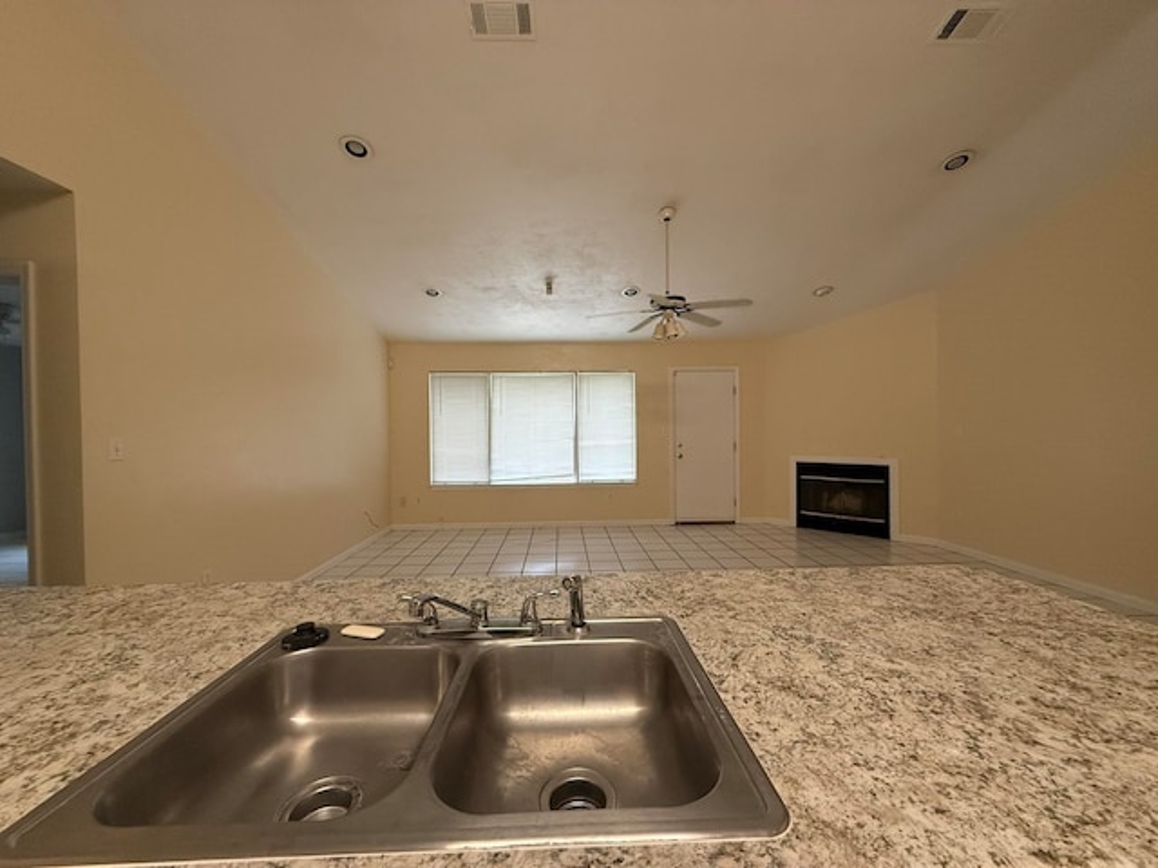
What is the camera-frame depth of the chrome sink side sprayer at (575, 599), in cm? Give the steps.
Opposite edges: (572, 575), (577, 630)
Actual span parallel to the image plane ~ 12.2 cm
Span in the image = sqrt((577 - 572)**2 + (630 - 575)**2) = 55 px
Focal length ~ 440 px
Distance = focal length * actual span / span in the image = 440 * 12.2 / 55 = 97.6 cm
